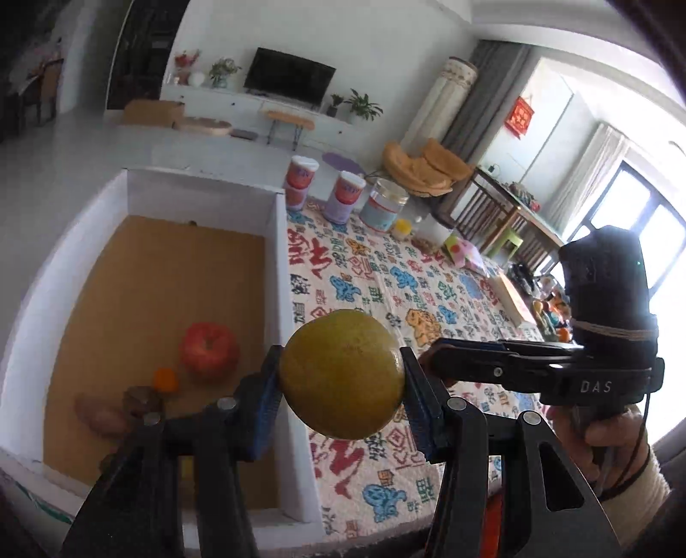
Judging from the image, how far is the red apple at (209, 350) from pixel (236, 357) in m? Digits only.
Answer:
0.03
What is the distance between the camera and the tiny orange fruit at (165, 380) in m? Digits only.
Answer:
0.23
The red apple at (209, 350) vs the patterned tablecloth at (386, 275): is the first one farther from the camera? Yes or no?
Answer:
No
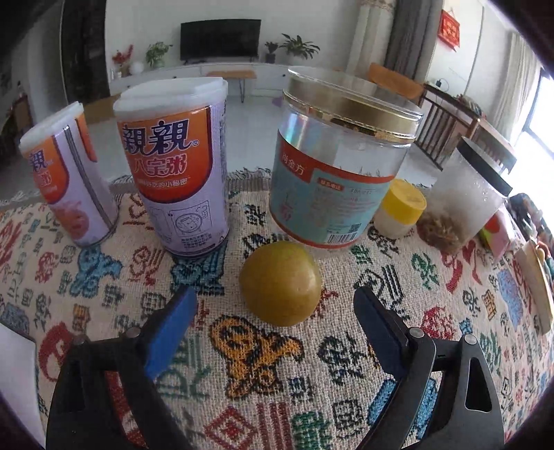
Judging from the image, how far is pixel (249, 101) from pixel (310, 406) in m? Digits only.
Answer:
2.36
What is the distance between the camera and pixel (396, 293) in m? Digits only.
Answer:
0.16
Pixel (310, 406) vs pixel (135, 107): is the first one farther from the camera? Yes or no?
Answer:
Yes
